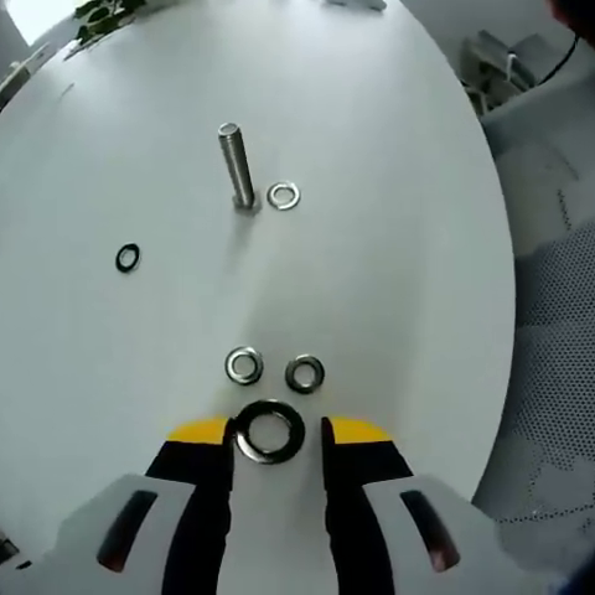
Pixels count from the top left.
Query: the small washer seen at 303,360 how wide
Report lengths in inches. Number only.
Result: 0.8
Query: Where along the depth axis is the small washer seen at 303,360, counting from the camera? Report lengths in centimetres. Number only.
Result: 12.7
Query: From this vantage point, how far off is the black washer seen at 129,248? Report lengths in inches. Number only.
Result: 5.6
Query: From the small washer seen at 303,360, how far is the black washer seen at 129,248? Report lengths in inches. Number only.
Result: 4.8
